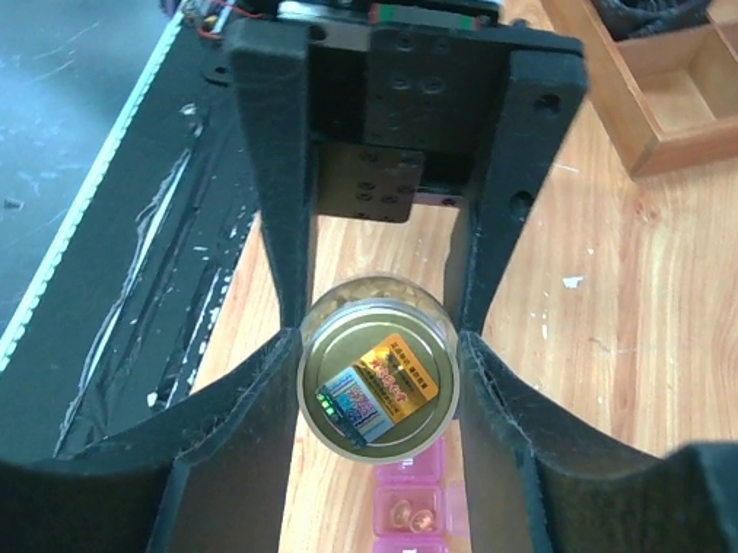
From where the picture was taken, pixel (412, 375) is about 0.137 m away.
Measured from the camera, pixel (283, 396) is 0.100 m away.
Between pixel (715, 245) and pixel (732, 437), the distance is 0.133 m.
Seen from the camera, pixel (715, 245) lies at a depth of 0.385 m.
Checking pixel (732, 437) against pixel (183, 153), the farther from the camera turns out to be pixel (183, 153).
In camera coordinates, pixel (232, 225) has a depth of 0.405 m.
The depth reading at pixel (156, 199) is 0.411 m.
